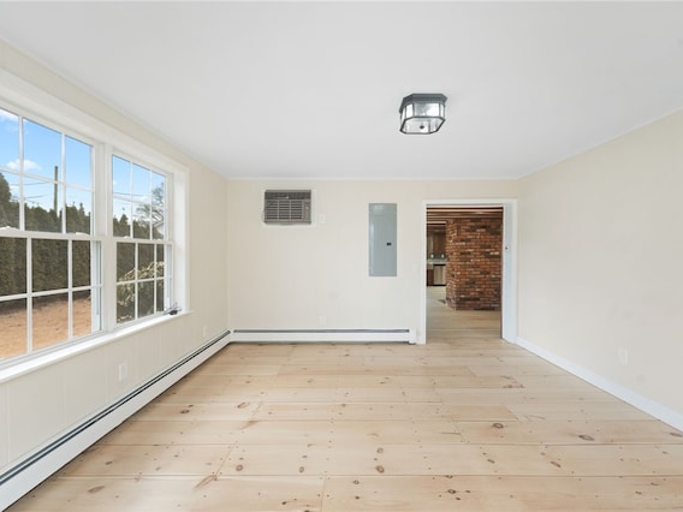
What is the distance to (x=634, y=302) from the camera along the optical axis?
251 cm

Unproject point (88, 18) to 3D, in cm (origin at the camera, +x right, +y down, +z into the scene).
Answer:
(-114, -107, 137)

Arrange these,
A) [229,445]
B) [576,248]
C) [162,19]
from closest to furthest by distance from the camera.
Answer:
[162,19]
[229,445]
[576,248]

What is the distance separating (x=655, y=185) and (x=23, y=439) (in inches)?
176

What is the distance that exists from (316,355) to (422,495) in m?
2.34

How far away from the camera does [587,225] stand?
3020mm

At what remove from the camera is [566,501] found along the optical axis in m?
1.57

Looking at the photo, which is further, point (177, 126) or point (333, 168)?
point (333, 168)

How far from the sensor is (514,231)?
14.0ft

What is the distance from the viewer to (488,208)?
5321mm

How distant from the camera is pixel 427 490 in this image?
5.41 ft

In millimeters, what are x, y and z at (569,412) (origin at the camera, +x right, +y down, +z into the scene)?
(1864, 1280, 2432)

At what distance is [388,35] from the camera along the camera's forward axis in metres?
1.43

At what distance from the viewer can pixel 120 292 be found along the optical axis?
8.09 ft

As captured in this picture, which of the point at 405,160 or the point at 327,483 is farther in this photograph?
the point at 405,160

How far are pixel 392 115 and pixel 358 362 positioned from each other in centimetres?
268

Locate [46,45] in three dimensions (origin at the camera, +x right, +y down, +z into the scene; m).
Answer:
(-1.52, -1.09, 1.56)

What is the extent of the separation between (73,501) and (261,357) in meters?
2.21

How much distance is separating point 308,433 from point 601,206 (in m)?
3.32

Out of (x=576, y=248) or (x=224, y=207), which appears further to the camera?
(x=224, y=207)

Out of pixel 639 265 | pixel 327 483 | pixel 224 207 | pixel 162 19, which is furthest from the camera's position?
pixel 224 207

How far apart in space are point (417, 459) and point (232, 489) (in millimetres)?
1106

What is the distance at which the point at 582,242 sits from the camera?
3081 millimetres
